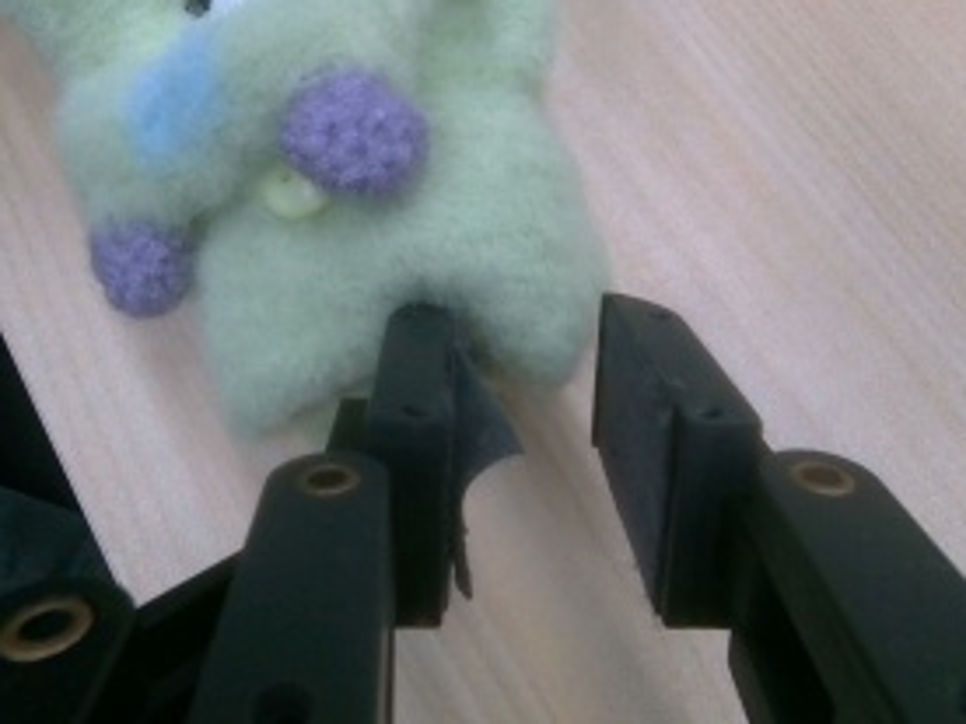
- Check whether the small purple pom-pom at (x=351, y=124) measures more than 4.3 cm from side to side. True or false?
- False.
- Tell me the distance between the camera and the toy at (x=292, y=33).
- Approx. 11.6 cm.
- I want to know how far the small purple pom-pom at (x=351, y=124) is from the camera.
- Approx. 11.3 cm.
